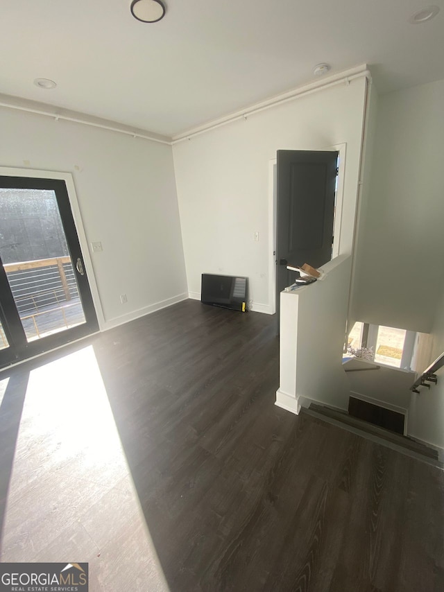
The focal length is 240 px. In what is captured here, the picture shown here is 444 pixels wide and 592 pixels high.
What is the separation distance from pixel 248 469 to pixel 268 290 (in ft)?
8.33

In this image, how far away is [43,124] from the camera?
2605 millimetres

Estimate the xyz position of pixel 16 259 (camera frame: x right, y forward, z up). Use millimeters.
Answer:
(-2274, 2627, 404)

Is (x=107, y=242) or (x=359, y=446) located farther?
(x=107, y=242)

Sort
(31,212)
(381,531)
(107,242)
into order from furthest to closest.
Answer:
1. (107,242)
2. (31,212)
3. (381,531)

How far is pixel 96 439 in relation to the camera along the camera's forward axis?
5.65 ft

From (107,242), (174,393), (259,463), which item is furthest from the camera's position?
(107,242)

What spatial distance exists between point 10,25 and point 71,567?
3.04 metres

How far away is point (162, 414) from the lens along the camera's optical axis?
6.23ft

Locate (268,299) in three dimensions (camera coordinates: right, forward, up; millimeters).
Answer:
(717, 3684, -59)

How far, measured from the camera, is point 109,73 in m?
2.08

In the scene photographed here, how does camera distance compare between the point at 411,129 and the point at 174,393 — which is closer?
the point at 174,393

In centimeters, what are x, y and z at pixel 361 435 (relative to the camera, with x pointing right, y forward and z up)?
(93, 159, -94)

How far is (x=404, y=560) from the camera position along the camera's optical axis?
1009 mm

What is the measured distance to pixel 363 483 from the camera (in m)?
1.31

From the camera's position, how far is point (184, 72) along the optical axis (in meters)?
2.13

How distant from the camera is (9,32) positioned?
1549 millimetres

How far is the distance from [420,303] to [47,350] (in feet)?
16.0

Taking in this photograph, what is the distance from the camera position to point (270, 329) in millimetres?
3184

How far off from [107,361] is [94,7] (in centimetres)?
283

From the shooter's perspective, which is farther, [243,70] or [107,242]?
[107,242]

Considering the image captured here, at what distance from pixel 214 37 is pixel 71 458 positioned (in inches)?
124

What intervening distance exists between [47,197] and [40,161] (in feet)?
1.20
